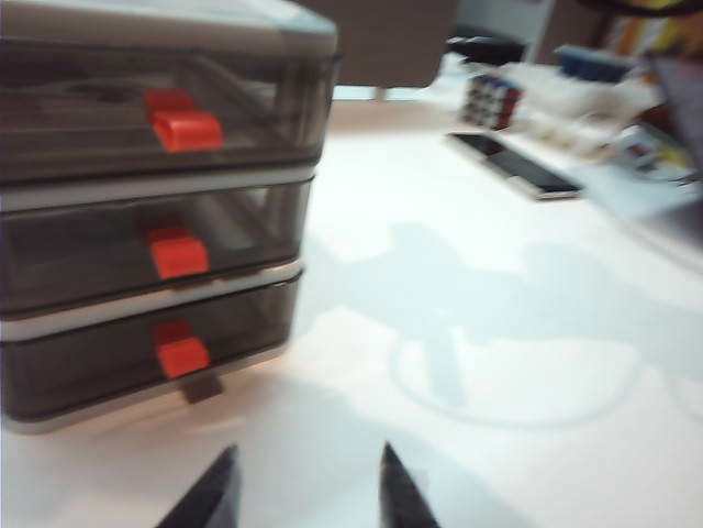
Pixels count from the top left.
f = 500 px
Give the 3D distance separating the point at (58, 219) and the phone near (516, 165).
0.492m
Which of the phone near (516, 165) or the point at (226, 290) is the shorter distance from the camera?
the point at (226, 290)
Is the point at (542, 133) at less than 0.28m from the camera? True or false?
false
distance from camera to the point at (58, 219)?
0.160m
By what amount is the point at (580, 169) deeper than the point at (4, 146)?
0.476m
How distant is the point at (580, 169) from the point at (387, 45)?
0.289m
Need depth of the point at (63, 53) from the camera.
0.132m
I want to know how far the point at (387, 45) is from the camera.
0.642m
